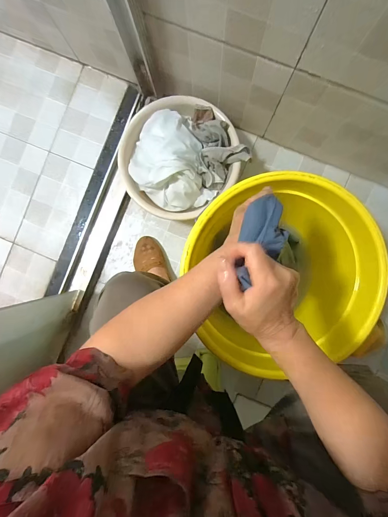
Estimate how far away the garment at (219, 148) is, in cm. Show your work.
Opposite edges: (193, 117), (214, 189)
Physical size: about 19.8 cm
Apparent size = sqrt((214 - 193)^2 + (189 - 117)^2) = 75 px
Focal length: about 260 px
Distance from the camera = focal length * physical size / apparent size = 260 * 19.8 / 75 = 68.6 cm
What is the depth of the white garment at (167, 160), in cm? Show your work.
Opposite edges: (153, 113), (186, 210)
Physical size: about 27.4 cm
Apparent size = sqrt((186 - 153)^2 + (210 - 113)^2) = 102 px
Distance from the camera = focal length * physical size / apparent size = 260 * 27.4 / 102 = 69.8 cm
